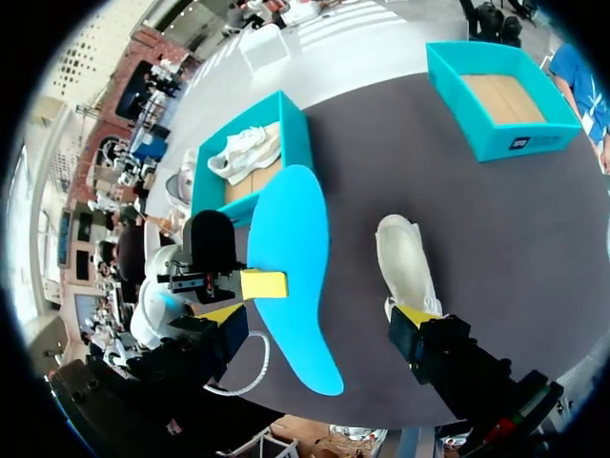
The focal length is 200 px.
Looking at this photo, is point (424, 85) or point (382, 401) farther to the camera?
point (424, 85)

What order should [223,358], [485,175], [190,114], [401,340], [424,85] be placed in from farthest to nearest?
[190,114], [424,85], [485,175], [401,340], [223,358]

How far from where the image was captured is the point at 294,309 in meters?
0.162

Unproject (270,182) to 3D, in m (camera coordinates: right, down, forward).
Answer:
(-0.049, -0.051, 0.191)

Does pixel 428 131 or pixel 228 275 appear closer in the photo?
pixel 228 275

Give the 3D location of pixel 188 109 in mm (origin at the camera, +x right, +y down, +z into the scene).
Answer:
(-2655, -2535, 2826)

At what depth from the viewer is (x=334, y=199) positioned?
0.476 metres

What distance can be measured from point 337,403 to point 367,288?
34.1 centimetres

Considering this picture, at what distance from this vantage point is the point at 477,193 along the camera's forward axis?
328 millimetres

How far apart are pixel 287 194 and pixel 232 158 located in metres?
0.444

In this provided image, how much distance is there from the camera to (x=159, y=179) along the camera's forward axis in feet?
9.625

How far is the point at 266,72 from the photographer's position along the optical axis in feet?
4.684

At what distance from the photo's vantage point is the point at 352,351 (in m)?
0.408

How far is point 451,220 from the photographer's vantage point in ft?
1.158

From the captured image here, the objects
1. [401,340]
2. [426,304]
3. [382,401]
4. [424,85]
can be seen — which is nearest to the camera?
[401,340]

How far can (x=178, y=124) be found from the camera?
2.912 meters

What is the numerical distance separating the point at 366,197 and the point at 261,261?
328mm

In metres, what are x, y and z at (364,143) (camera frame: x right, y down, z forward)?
(0.113, -0.227, 0.458)

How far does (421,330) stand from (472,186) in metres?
0.413

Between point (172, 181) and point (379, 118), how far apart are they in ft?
4.914

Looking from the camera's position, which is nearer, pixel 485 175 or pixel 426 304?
pixel 426 304

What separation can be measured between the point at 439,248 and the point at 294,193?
0.333 meters

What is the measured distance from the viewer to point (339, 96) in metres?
0.509
